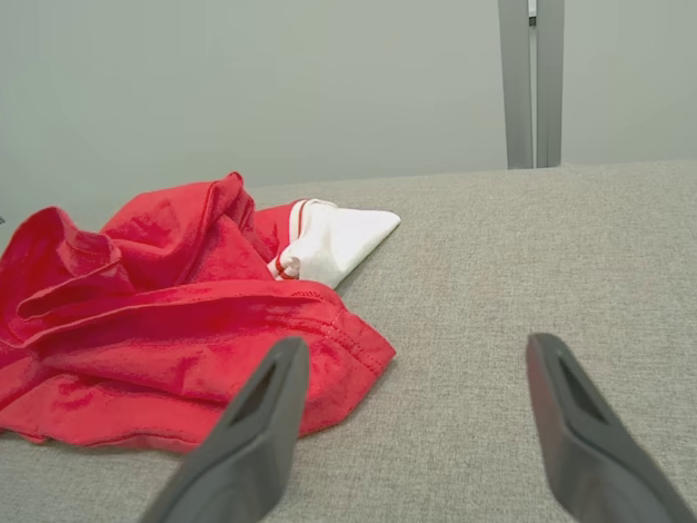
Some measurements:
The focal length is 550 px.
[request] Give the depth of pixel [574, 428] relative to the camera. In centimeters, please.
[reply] Around 7.8cm.
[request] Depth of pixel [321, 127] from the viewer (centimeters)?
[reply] Around 83.3cm.
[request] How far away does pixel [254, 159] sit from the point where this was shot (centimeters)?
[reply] It's about 89.4cm away.
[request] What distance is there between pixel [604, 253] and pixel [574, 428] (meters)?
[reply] Straight line: 0.278m.
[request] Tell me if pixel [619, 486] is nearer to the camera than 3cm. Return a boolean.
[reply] false
